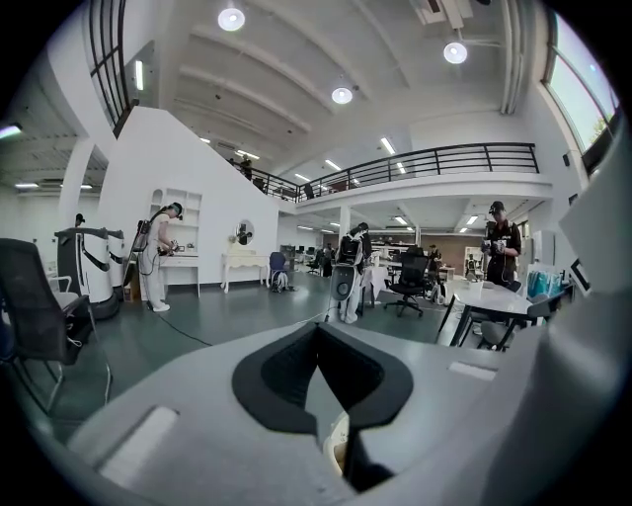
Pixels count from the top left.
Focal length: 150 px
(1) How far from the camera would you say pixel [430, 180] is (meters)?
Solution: 2.67 m
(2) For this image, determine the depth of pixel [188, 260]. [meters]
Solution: 1.86 m
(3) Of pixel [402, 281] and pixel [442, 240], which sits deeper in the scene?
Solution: pixel [442, 240]
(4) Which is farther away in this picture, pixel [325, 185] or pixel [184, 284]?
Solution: pixel [325, 185]
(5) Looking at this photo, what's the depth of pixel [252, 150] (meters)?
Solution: 6.41 m
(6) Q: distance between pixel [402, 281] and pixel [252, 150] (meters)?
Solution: 8.36 m
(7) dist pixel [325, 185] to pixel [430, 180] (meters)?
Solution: 3.74 m
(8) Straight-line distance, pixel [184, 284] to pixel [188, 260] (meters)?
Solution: 0.96 m
